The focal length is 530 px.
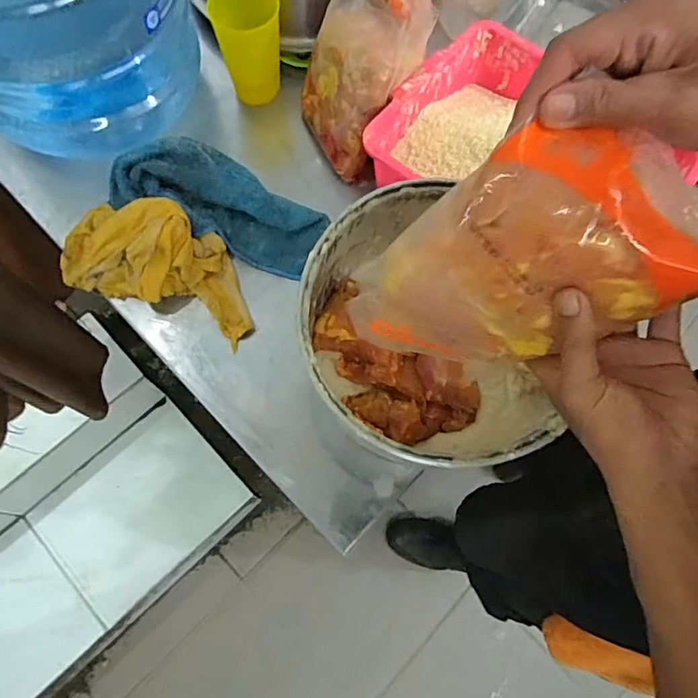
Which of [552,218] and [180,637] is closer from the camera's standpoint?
[552,218]

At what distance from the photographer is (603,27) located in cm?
24.2

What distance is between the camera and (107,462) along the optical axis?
1.164m

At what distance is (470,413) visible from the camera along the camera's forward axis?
1.617ft

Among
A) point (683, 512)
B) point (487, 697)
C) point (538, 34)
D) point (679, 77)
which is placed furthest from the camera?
point (487, 697)

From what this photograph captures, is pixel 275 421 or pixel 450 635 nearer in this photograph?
pixel 275 421

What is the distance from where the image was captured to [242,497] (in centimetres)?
119.8

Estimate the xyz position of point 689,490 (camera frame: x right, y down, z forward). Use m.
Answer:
(0.188, 0.078, 0.290)

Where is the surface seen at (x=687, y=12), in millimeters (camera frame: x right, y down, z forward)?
(150, -149, 233)

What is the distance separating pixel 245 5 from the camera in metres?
0.564

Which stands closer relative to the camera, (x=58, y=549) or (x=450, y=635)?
(x=58, y=549)

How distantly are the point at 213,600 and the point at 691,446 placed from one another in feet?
3.955

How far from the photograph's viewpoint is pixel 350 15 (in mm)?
561

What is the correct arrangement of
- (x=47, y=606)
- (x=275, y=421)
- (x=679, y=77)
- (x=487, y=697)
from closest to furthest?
1. (x=679, y=77)
2. (x=275, y=421)
3. (x=47, y=606)
4. (x=487, y=697)

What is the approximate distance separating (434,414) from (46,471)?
96.7 centimetres

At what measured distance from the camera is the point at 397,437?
0.468m

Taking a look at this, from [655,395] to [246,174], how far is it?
0.486 m

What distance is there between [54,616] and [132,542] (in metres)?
0.202

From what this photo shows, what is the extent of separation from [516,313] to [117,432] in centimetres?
107.9

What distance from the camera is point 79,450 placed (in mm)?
1142

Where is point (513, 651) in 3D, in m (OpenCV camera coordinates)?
(0.398, 0.732, 1.274)

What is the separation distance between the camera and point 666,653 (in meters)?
0.303

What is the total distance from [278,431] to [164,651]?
3.077 feet
